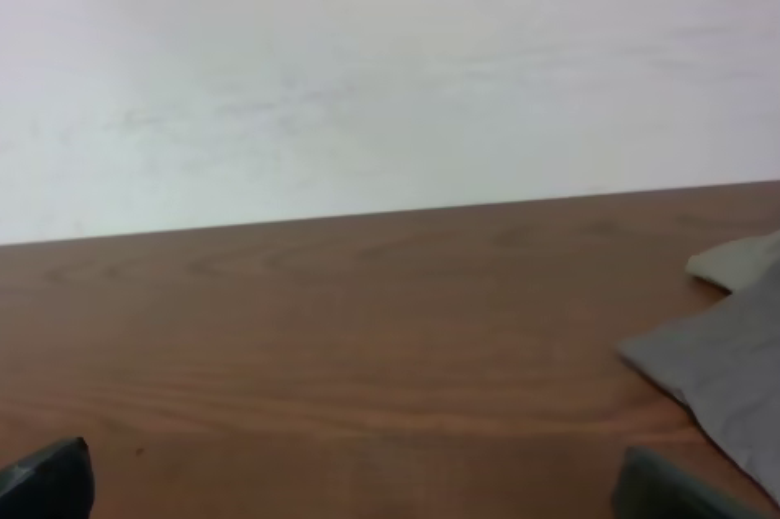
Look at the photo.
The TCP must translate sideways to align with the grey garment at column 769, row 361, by 24.5 centimetres right.
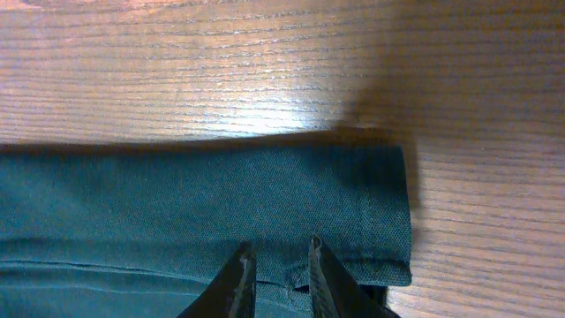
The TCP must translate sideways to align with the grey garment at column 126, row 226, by 8.7 centimetres left.
